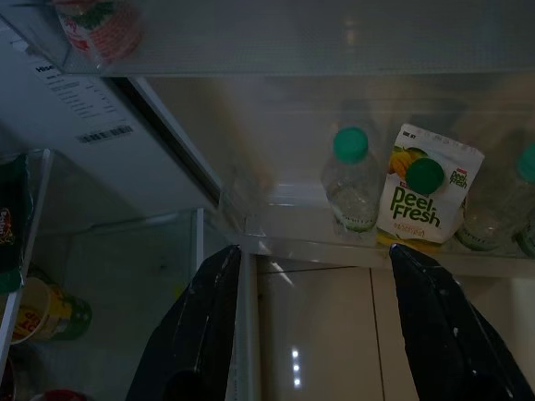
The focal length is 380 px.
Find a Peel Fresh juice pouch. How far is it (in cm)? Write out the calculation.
Pixel: (432, 168)
Edges: (386, 181), (462, 207)
Size in pixels = √((462 - 386)² + (207 - 181)²) = 80 px
Actual size ≈ 6.9 cm
Depth = focal length · actual size / size in pixels = 380 · 6.9 / 80 = 32.8 cm
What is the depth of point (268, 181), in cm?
57.2
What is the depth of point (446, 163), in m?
0.304
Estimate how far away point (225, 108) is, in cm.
44.2
